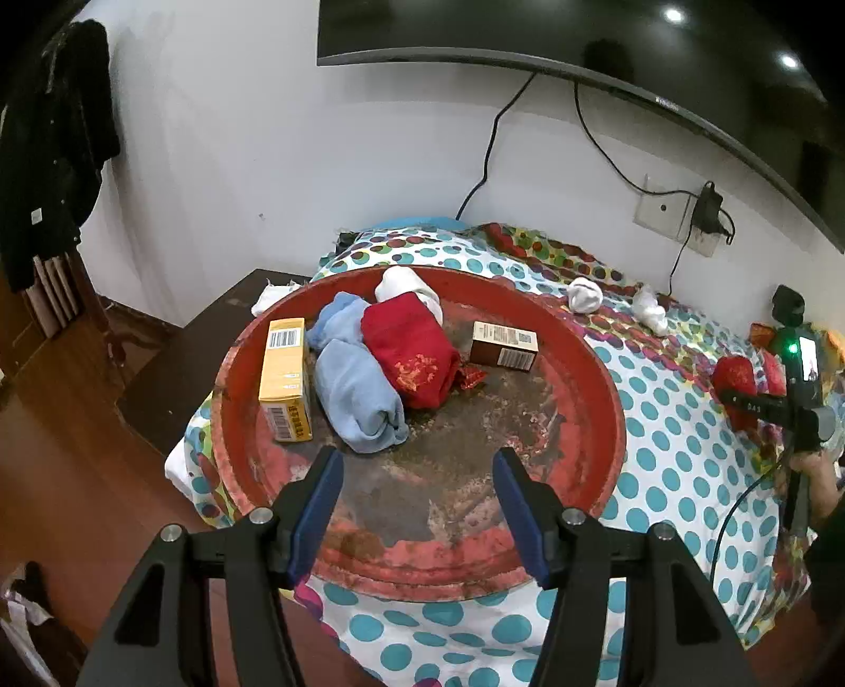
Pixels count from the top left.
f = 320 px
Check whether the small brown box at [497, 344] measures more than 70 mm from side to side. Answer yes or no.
no
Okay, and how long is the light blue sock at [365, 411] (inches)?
3.3 in
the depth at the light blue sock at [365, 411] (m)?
0.205 m
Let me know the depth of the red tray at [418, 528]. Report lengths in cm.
18.9 cm
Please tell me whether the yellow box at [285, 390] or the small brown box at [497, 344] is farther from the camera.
the small brown box
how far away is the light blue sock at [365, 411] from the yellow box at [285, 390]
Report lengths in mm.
54 mm
